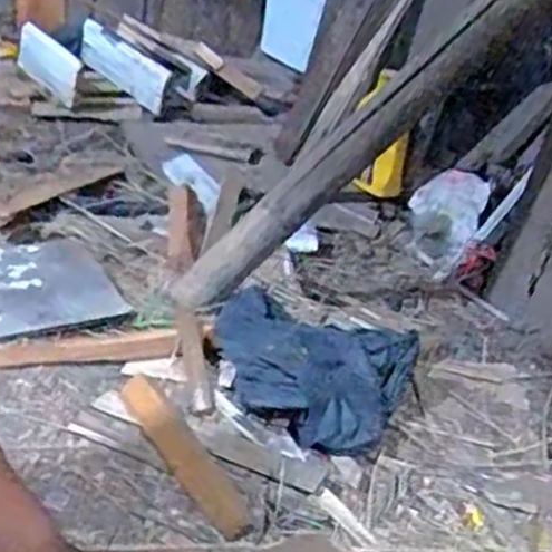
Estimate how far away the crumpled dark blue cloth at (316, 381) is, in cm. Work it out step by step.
Edges: (213, 325), (411, 383)
True size ≈ 23.0 cm
Apparent size = √((411 - 213)² + (383 - 325)²) = 206 px
Focal length ≈ 850 px
Distance from the camera = focal length × true size / apparent size = 850 × 23.0 / 206 = 94.9 cm
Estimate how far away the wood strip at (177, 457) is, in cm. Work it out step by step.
Edges: (127, 381), (245, 535)
True size ≈ 18.6 cm
Apparent size = √((245 - 127)² + (535 - 381)²) = 194 px
Distance from the camera = focal length × true size / apparent size = 850 × 18.6 / 194 = 81.5 cm
